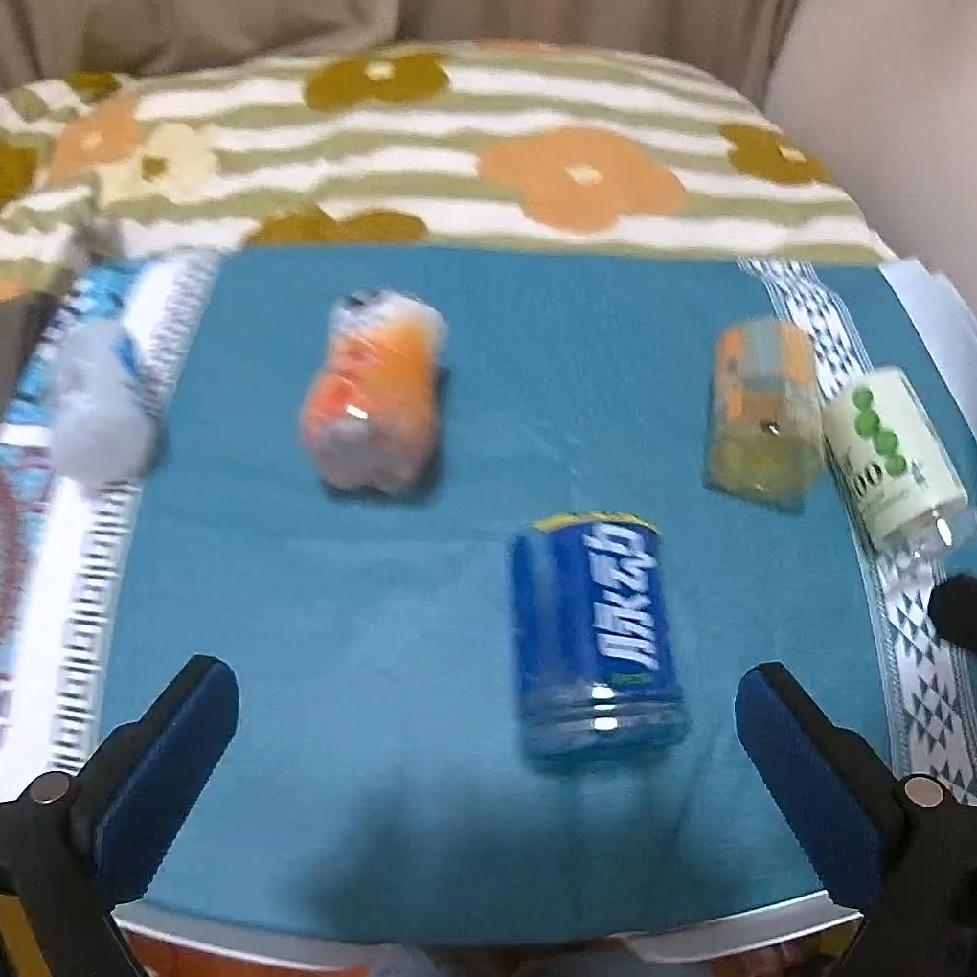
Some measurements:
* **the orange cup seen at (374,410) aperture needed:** 5.8cm
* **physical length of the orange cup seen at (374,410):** 9.5cm
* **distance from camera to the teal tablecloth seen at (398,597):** 25.7cm
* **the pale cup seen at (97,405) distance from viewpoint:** 23.6cm
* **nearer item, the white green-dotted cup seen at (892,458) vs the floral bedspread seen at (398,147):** the white green-dotted cup
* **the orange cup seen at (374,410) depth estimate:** 23.8cm
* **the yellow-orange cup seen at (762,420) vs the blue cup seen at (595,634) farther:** the yellow-orange cup
